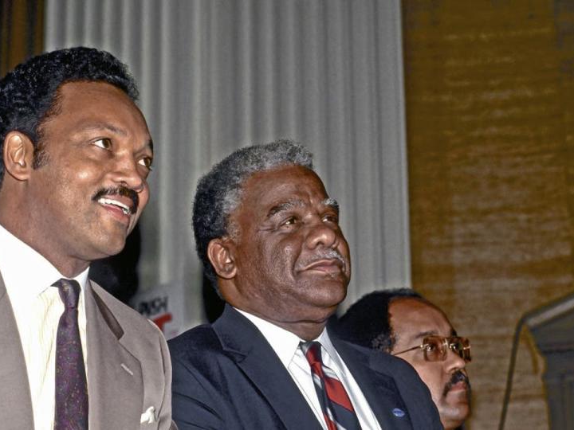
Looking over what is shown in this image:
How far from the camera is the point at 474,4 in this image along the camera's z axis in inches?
221

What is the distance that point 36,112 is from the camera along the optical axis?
2425 mm

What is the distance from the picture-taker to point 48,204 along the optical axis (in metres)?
2.34

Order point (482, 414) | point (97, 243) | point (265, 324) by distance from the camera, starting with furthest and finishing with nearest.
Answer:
point (482, 414), point (265, 324), point (97, 243)

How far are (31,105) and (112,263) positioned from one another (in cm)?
296

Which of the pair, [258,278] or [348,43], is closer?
[258,278]

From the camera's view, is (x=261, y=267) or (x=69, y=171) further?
(x=261, y=267)

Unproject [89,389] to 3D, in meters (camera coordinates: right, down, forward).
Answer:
(-0.37, 0.33, 2.22)

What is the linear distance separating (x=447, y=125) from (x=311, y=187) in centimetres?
251

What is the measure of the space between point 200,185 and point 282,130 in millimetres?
2138

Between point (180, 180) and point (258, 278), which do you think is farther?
point (180, 180)

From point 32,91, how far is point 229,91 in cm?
312

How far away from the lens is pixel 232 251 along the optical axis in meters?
3.16

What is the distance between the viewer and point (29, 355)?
2.18m

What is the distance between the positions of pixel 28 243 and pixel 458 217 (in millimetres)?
3351

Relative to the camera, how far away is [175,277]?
17.5 ft

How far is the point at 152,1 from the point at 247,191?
109 inches

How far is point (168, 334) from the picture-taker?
447 centimetres

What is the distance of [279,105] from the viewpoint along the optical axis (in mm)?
5505

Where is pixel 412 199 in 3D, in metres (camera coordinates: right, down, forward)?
(0.59, -0.07, 5.50)

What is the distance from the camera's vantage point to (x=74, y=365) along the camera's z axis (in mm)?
2192

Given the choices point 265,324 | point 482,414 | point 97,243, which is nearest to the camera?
point 97,243

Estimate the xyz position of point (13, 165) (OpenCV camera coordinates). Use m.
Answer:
(-0.56, -0.10, 2.39)
